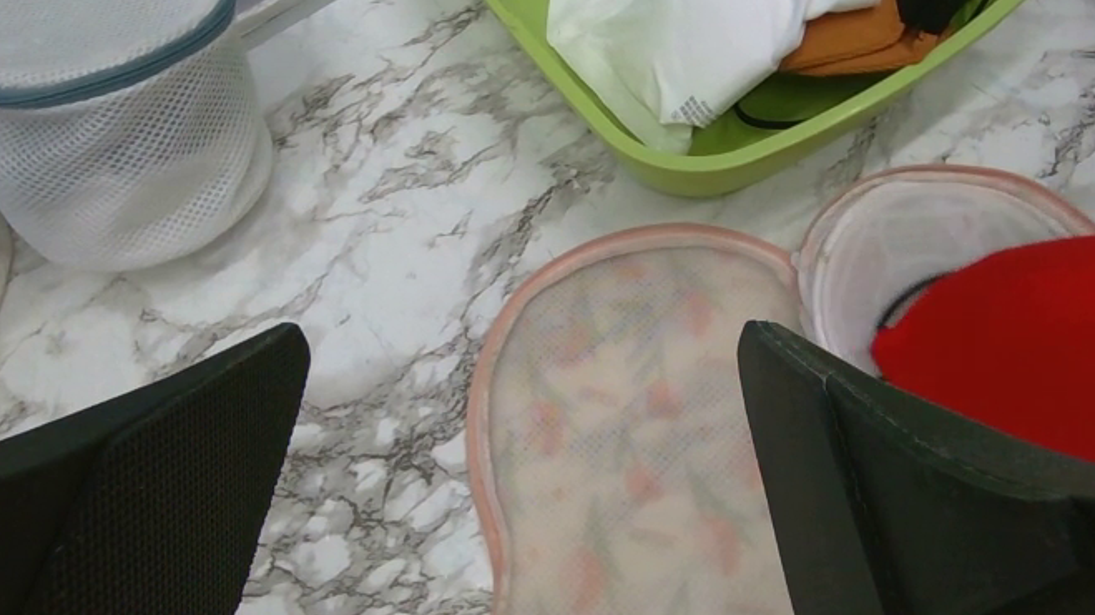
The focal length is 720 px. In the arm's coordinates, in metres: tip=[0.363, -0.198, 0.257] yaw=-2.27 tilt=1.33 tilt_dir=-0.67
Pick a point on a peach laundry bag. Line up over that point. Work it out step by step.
Peach laundry bag: pixel (627, 506)
Spot straight below the gripper: (602, 493)
Gap right in the picture ≈ 0.012 m
Gap up in the picture ≈ -0.007 m
Picture right, in the arm's axes = (cos(yaw), sin(yaw)) = (cos(-2.27), sin(-2.27)) = (-0.644, -0.765)
Picture up, in the arm's axes = (-sin(yaw), cos(yaw)) = (0.765, -0.644)
Move = gap right × picture right + gap up × picture up = 0.012 × (-0.644, -0.765) + (-0.007) × (0.765, -0.644) = (-0.013, -0.005) m
Goal = tip + move = (0.363, -0.198) + (-0.013, -0.005) = (0.350, -0.203) m
Length of the move = √((-0.013)² + (-0.005)²) = 0.014 m
Lined up to begin with (within 0.02 m)? 0.014 < 0.02, so yes
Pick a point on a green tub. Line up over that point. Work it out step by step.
Green tub: pixel (710, 168)
Spot straight below the gripper: (602, 493)
Gap right in the picture ≈ 0.061 m
Gap up in the picture ≈ 0.135 m
Picture right, in the arm's axes = (cos(yaw), sin(yaw)) = (cos(-2.27), sin(-2.27)) = (-0.644, -0.765)
Picture up, in the arm's axes = (-sin(yaw), cos(yaw)) = (0.765, -0.644)
Move = gap right × picture right + gap up × picture up = 0.061 × (-0.644, -0.765) + 0.135 × (0.765, -0.644) = (0.064, -0.134) m
Goal = tip + move = (0.363, -0.198) + (0.064, -0.134) = (0.427, -0.332) m
Length of the move = √(0.064² + (-0.134)²) = 0.148 m
Lined up to begin with (within 0.02 m)? 0.148 ≥ 0.02, so no
